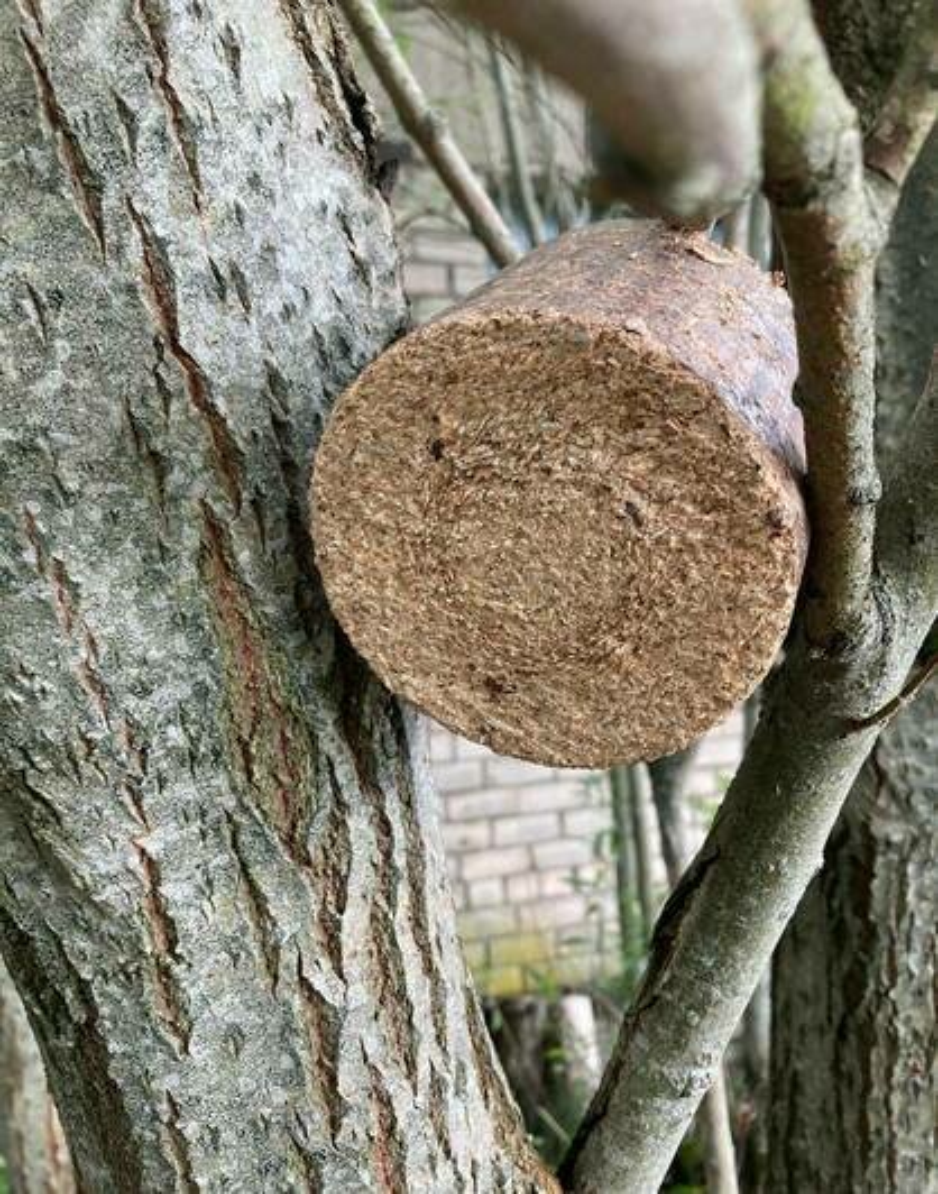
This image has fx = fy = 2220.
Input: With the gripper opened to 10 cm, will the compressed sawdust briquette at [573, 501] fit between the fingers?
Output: yes
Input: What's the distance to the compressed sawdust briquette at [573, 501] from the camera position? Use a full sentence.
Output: The range from the camera to the compressed sawdust briquette at [573, 501] is 37.4 cm.
